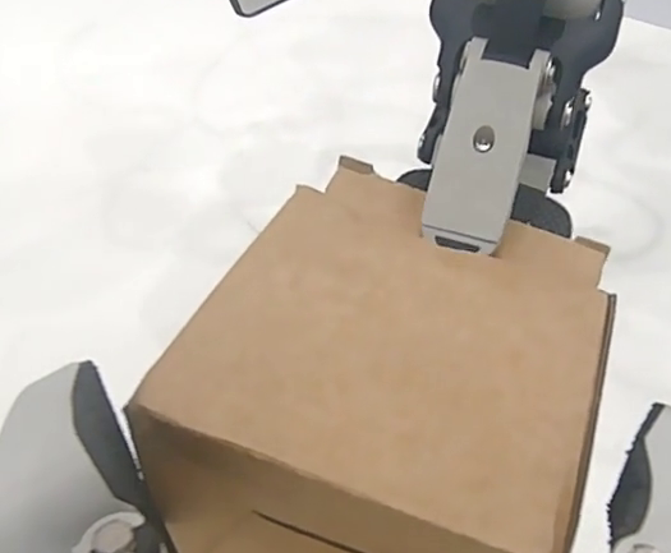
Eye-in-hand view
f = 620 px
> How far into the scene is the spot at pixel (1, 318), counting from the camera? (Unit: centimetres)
I'd say 22.2 cm.
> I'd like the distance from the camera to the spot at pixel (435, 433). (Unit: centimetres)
It's roughly 10.0 cm from the lens.
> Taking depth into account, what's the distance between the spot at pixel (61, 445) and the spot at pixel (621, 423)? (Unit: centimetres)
Just about 19.2 cm.
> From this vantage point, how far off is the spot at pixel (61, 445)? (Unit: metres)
It's roughly 0.092 m from the lens.
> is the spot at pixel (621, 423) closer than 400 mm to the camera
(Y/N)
Y
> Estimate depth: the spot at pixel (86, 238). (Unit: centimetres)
Its depth is about 25.6 cm.
